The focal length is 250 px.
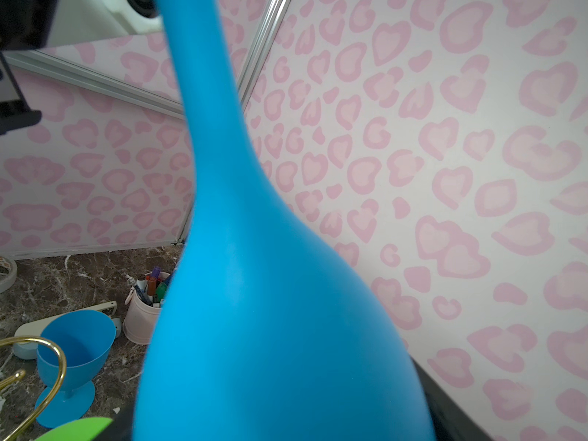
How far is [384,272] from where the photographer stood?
478 millimetres

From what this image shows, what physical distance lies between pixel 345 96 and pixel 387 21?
0.138m

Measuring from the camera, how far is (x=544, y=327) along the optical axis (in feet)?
1.152

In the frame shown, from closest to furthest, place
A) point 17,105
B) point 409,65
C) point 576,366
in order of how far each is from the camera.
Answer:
point 17,105, point 576,366, point 409,65

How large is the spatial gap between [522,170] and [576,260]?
0.129 metres

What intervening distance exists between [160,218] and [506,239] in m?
0.838

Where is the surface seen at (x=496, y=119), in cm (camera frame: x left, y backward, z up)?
(-30.8, -38.3, 14.3)

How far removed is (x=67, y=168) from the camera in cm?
53.6

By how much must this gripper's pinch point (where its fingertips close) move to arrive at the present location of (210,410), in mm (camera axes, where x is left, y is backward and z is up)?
(13, 52, 20)

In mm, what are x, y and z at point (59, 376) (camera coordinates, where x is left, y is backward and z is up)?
(163, -167, -101)

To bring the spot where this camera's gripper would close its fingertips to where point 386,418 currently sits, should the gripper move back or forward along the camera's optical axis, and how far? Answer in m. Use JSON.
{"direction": "back", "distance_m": 0.046}

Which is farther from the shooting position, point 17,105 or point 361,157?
point 361,157

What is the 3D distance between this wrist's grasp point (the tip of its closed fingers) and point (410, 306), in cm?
42.5

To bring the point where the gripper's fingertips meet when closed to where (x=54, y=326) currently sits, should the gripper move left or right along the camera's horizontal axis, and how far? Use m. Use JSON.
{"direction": "left", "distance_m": 0.333}

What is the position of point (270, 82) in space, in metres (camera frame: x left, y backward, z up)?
(0.061, -0.636, 0.330)

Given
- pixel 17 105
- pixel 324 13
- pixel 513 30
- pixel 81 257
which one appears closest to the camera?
pixel 17 105

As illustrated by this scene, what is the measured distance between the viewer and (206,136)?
4.5cm

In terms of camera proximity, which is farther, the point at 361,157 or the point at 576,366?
the point at 361,157

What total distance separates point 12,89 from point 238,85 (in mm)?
622

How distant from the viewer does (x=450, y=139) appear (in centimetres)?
41.7

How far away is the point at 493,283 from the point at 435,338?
0.125m

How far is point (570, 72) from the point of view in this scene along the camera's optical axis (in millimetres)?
338

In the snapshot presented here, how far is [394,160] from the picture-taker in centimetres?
46.9

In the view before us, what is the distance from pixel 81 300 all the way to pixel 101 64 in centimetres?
45.5

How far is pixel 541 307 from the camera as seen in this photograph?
353 millimetres

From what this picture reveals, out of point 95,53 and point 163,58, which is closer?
point 95,53

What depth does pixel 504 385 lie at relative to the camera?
1.232ft
